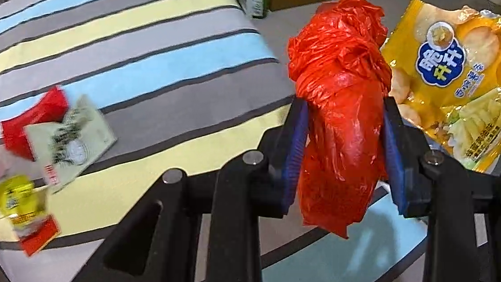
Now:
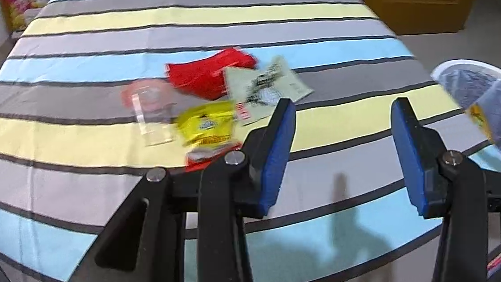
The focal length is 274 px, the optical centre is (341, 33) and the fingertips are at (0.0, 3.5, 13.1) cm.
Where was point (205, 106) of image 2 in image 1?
[7, 180]
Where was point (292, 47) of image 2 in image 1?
[114, 73]
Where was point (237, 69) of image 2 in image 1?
[36, 125]
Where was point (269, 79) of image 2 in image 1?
[71, 131]
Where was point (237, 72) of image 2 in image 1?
[37, 129]
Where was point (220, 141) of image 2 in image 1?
[26, 220]
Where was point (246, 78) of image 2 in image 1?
[46, 135]
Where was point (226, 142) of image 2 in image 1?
[30, 220]
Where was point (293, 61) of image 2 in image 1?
[108, 95]
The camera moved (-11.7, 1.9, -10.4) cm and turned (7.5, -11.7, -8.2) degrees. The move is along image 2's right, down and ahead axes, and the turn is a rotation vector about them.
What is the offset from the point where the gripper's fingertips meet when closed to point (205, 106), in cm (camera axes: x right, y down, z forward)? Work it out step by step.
Same point in image 1: (7, 180)
Lens distortion: too large to triangulate
Depth by eye ≈ 18.0 cm
Right of the camera ≈ -10.1 cm
Down from the camera ≈ 5.4 cm
Offset = (right, down, depth) - fingertips = (-10.1, 5.4, 18.0) - (0.0, 3.5, 13.1) = (-10.1, 1.9, 4.9) cm
Would closing now pinch that exact spot? no
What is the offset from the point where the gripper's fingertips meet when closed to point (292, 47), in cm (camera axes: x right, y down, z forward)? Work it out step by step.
Same point in image 1: (114, 73)
Lens distortion: too large to triangulate
Depth by eye ≈ 32.5 cm
Right of the camera = (x - centre x) · depth / focal length = (292 - 341) · 32.5 / 274 = -5.8 cm
Down from the camera = (y - centre y) · depth / focal length = (47 - 33) · 32.5 / 274 = 1.7 cm
Offset = (right, down, depth) - fingertips = (-5.8, 1.7, 32.5) - (0.0, 3.5, 13.1) = (-5.8, -1.8, 19.4) cm
Would closing now pinch that exact spot? no
